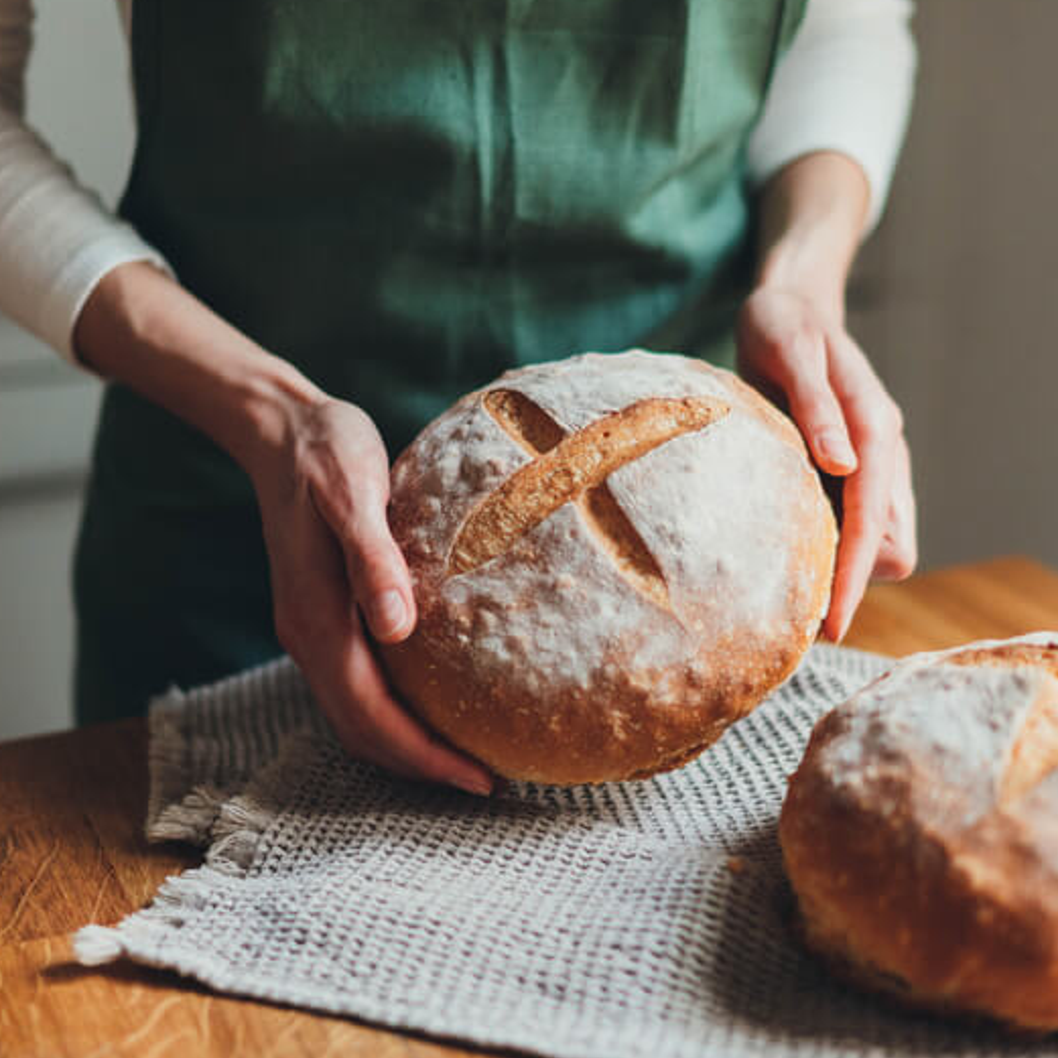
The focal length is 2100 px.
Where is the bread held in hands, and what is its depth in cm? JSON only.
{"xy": [606, 563], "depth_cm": 89.0}
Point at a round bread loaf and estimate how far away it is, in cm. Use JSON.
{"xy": [1052, 837], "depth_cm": 77.8}
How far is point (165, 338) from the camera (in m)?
1.00
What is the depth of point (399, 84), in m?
1.03
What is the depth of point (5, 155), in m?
1.05
